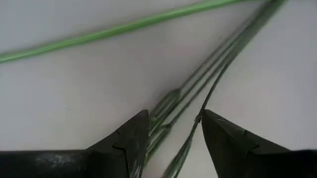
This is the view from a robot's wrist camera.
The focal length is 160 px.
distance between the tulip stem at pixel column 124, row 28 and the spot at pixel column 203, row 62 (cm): 6
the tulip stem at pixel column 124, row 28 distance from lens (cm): 10
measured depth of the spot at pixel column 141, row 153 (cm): 8
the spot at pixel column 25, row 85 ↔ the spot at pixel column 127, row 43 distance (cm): 7
